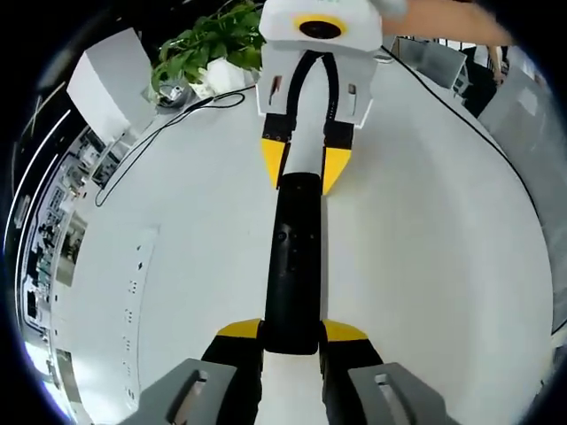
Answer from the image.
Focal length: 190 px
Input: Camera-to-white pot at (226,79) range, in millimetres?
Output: Close to 384 mm.
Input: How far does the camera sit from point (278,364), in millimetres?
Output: About 117 mm from the camera.
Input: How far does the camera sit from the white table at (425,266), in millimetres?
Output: It's roughly 126 mm from the lens.
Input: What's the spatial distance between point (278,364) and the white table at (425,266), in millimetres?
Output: About 142 mm apart.
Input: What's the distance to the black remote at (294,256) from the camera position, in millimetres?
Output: Its depth is about 134 mm.
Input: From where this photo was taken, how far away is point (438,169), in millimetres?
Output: Looks like 163 mm.
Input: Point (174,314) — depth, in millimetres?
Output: Looks like 153 mm.
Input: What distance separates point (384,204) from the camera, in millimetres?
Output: 160 mm or so.
